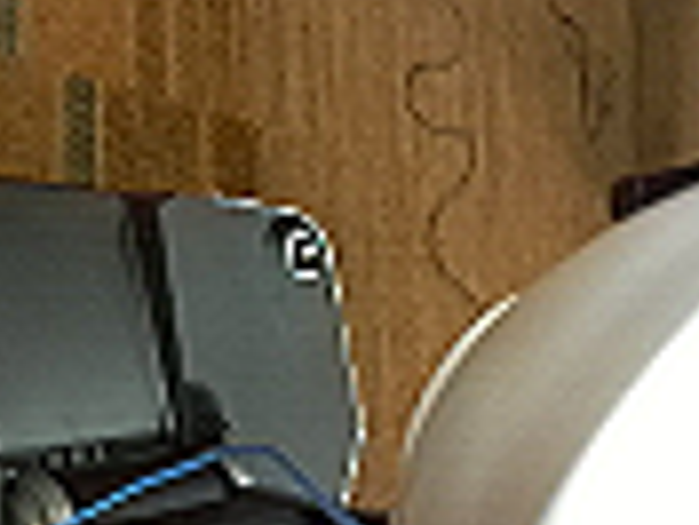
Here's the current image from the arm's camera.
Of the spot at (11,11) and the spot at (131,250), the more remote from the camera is the spot at (11,11).
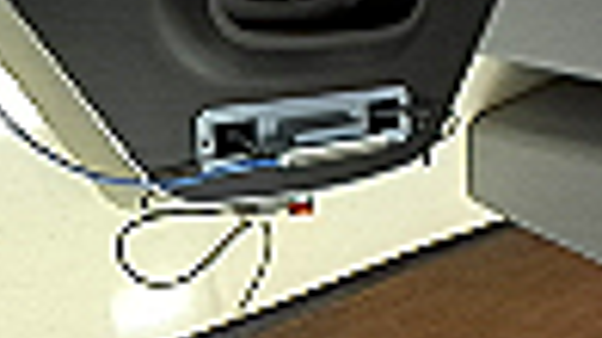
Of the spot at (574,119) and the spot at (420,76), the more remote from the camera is the spot at (574,119).
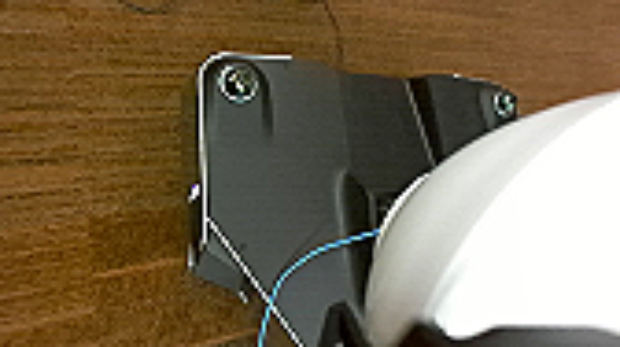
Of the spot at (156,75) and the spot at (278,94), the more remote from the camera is the spot at (156,75).
